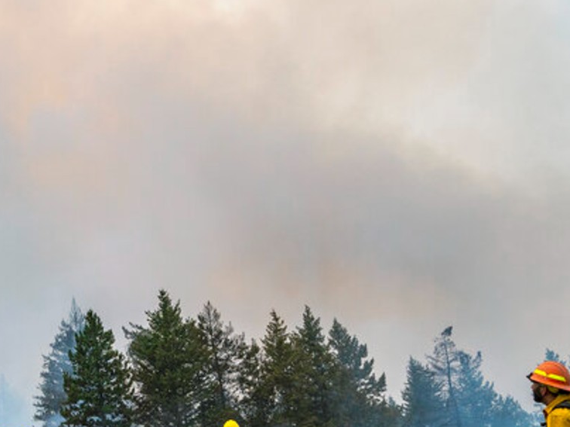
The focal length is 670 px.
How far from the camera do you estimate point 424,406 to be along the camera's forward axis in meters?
51.1

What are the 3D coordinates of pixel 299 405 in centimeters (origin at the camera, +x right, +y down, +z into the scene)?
(57, 1021, 3613)

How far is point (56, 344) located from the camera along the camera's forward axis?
65282 mm

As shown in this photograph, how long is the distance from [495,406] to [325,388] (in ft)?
91.8

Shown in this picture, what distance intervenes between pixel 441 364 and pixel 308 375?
79.6 feet

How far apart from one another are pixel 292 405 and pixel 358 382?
22.7ft

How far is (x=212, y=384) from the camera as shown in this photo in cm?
3614

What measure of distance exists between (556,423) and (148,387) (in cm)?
2888

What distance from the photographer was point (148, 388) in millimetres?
33747

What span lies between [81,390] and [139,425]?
11.9 feet

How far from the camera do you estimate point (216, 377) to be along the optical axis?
36.8 m

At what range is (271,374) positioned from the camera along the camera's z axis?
118 ft

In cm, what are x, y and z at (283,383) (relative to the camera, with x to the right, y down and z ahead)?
(-29, 916, 3639)

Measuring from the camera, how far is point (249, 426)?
35.8 metres

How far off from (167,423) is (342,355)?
13.9 meters

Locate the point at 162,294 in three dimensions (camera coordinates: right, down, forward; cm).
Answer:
(-670, 448, 3584)

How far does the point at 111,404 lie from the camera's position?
3349 centimetres

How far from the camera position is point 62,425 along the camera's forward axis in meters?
33.2
